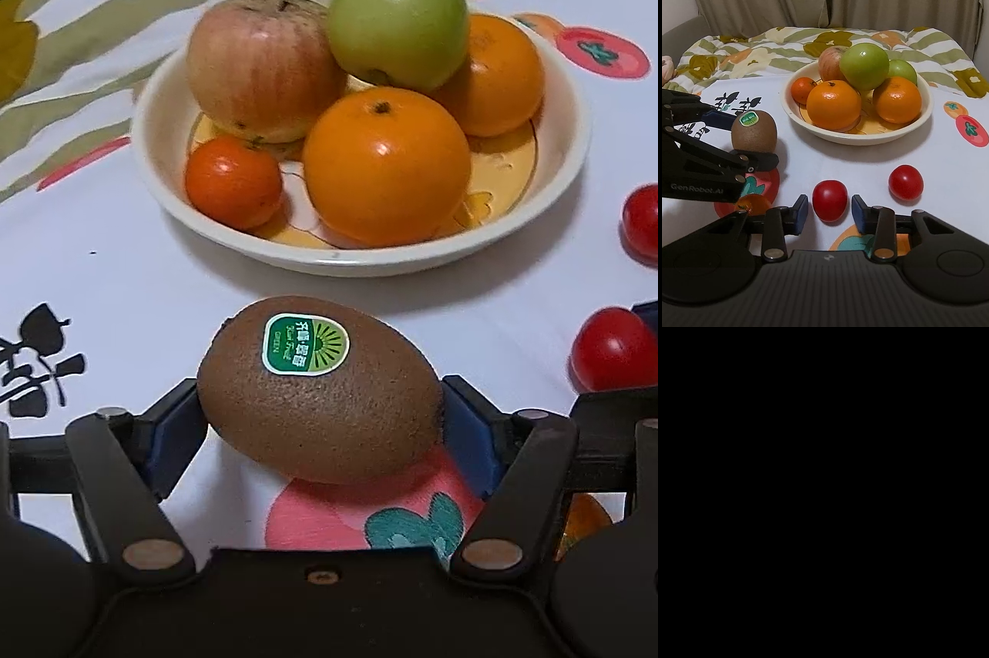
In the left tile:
Prompt: How wide is the brown kiwi at pixel (320, 399), for grasping purposes? (Unit: centimeters) Just the number.
Response: 6.3

Prompt: Which has more distance from the camera: the cream bowl at pixel (563, 156) or the brown kiwi at pixel (320, 399)?
Response: cream bowl

Prompt: Kindly provide the distance between the cream bowl at pixel (563, 156) and the brown kiwi at pixel (320, 399). (Unit: centimeters) Just the number.
Response: 14.8

